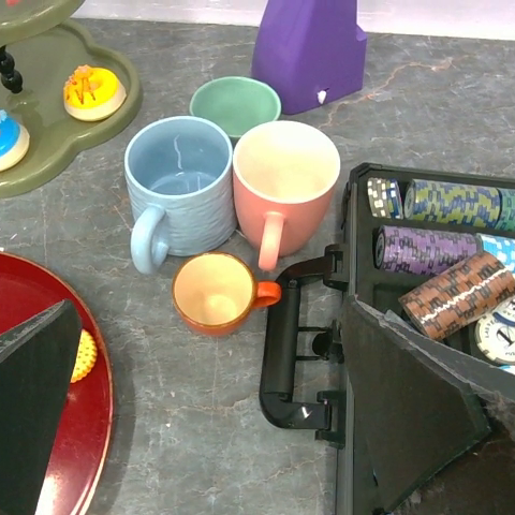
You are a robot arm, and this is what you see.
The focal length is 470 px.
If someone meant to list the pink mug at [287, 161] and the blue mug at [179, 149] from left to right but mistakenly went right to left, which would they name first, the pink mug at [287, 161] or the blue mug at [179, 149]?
The pink mug

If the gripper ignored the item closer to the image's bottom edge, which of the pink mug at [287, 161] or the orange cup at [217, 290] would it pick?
The pink mug

